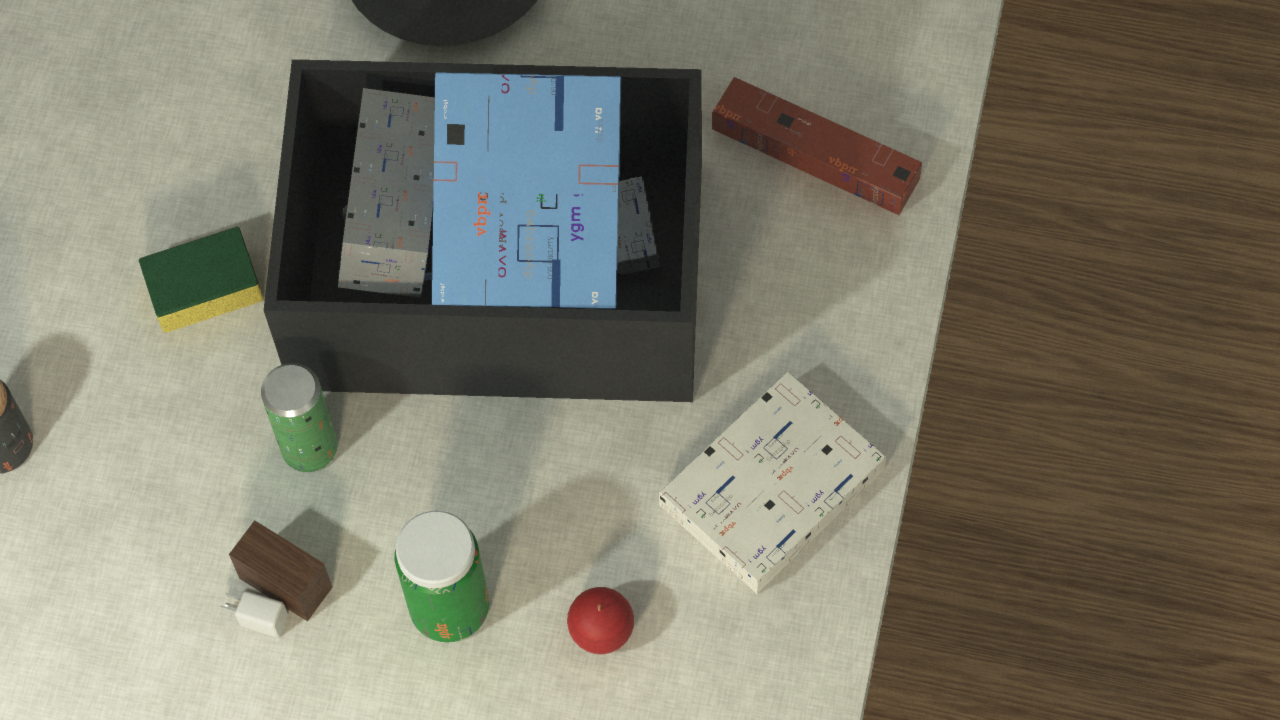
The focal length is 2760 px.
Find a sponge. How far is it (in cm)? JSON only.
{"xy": [200, 279], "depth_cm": 261.2}
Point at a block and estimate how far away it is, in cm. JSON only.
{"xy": [281, 570], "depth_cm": 246.1}
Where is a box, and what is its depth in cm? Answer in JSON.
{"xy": [772, 481], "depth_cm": 251.9}
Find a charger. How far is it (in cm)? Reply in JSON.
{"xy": [258, 613], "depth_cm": 247.3}
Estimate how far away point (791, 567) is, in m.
2.517
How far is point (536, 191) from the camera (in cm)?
243.9
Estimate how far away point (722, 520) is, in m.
2.504
